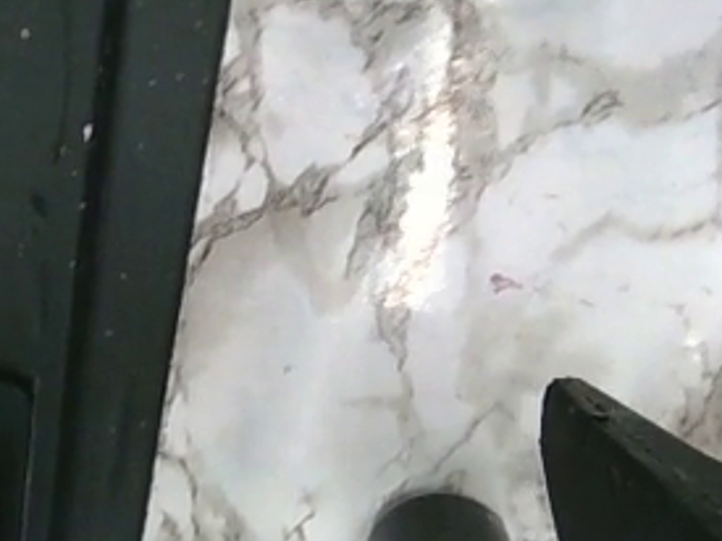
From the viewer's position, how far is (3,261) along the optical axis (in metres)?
0.356

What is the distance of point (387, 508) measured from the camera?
40.3 cm

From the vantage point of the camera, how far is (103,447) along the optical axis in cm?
39.7

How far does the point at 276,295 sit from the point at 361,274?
1.20 inches

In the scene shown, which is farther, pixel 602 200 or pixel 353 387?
pixel 353 387

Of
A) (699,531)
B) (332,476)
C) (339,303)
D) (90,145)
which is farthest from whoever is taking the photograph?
(332,476)

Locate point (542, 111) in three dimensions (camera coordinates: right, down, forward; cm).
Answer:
(5.8, -5.2, 34.0)

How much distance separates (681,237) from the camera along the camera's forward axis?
36.0 centimetres

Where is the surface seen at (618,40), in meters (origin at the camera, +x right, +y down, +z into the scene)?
(0.081, -0.073, 0.331)

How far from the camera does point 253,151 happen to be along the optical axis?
342 mm

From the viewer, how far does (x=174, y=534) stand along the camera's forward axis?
406 mm

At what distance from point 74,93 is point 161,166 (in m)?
0.039

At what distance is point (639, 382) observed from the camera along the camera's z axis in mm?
383

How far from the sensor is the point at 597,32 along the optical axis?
33.0 cm

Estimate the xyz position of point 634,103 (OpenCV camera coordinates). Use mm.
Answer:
(88, -54, 340)

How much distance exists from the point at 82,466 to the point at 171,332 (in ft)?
0.236

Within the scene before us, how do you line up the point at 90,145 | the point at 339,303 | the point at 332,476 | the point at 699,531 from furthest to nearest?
the point at 332,476 → the point at 339,303 → the point at 90,145 → the point at 699,531

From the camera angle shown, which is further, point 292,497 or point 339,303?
point 292,497

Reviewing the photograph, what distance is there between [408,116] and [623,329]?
0.364 feet

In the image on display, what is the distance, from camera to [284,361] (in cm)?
37.5

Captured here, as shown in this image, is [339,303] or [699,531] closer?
[699,531]

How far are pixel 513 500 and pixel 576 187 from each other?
0.421ft

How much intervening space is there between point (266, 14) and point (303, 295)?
99 millimetres
